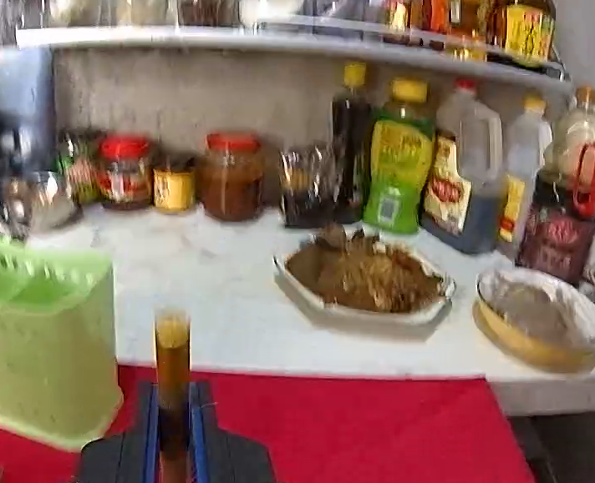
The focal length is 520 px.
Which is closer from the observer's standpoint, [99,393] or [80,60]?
[99,393]

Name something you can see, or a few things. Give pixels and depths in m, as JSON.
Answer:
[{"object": "white counter", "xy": [207, 286], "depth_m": 0.612}, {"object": "green holder", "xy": [23, 336], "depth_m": 0.306}, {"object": "red cloth", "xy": [374, 453], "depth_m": 0.393}]

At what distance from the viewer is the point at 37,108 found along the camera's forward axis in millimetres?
754

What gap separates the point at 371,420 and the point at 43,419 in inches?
10.78

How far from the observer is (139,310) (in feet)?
1.774

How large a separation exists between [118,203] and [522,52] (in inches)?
26.10

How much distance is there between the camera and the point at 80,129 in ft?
2.563

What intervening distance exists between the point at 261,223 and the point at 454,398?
1.403ft

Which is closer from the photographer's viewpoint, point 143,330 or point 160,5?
point 143,330

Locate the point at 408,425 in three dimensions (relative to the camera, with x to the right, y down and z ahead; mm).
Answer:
(103, 157, 428)

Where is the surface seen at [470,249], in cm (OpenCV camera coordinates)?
(27.9, 1.0, 79.0)

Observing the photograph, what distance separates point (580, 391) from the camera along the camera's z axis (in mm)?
538

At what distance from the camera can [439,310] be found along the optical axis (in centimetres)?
57.0

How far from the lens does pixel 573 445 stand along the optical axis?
856mm

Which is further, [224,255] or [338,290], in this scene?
[224,255]

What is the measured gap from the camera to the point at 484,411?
1.484 feet

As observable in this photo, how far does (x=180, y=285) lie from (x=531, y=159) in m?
0.570

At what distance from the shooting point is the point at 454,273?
0.732 meters
